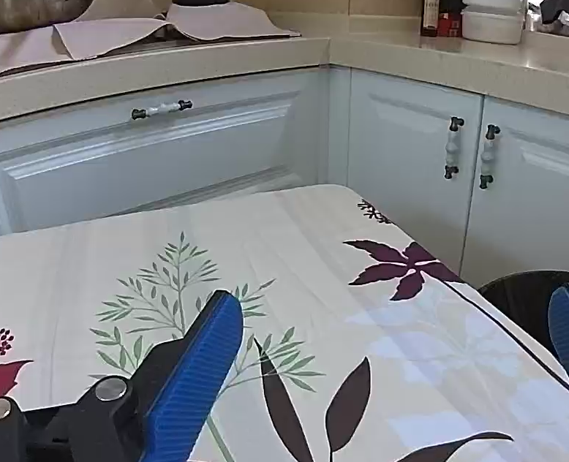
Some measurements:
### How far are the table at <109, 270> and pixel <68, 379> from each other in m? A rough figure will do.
0.16m.

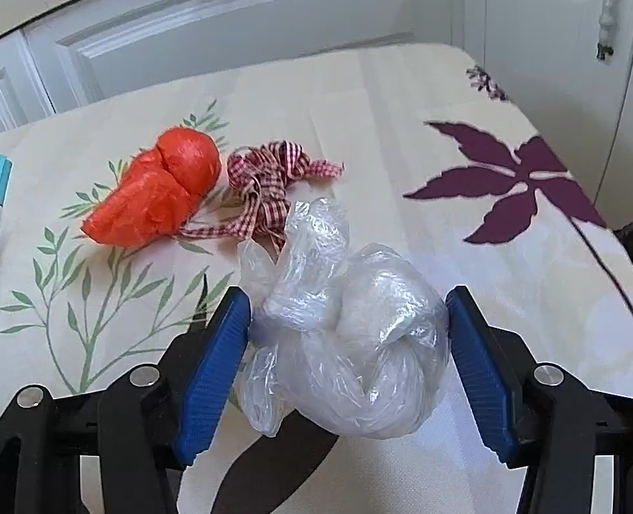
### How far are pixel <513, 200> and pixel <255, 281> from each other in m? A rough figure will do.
0.15m.

